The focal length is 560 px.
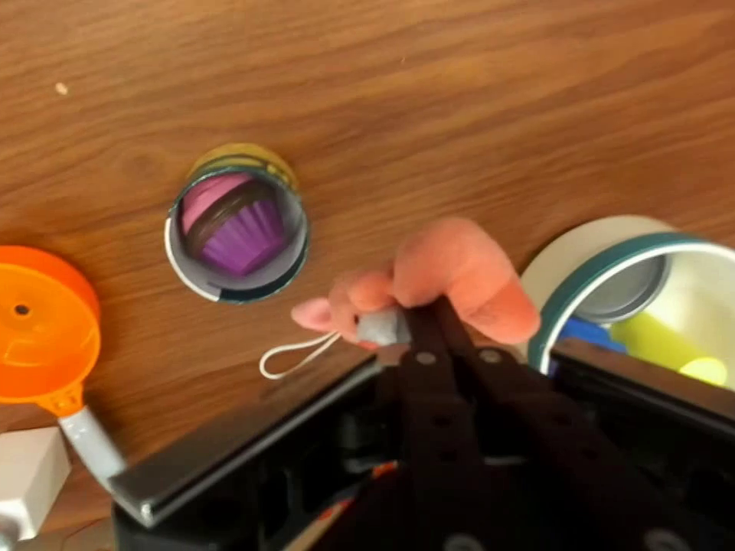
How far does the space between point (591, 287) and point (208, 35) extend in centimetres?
22.3

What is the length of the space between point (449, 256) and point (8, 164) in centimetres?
23.4

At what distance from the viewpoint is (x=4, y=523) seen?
0.917 ft

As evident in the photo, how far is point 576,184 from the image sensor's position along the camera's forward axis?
12.81 inches

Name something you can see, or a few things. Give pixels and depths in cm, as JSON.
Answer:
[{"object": "toy cupcake", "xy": [232, 223], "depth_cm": 24.8}, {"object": "red plush", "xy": [454, 263], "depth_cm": 16.6}]

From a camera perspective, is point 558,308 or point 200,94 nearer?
point 200,94

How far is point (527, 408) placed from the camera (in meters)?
0.10

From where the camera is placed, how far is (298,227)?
0.26 metres

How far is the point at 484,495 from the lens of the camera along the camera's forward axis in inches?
3.06

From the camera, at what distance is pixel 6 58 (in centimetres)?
25.2

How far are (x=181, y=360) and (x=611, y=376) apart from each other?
0.27 meters

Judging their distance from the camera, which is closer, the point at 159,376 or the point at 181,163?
the point at 181,163

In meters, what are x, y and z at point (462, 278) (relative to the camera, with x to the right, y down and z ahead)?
(0.028, 0.001, 0.167)

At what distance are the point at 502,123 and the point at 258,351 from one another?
0.622 ft

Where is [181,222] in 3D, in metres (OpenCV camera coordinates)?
(-0.084, -0.024, 0.248)

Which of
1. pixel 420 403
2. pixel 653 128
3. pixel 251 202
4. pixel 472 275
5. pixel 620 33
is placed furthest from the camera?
pixel 653 128

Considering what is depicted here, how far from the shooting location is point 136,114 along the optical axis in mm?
271

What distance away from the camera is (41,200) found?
0.28 meters
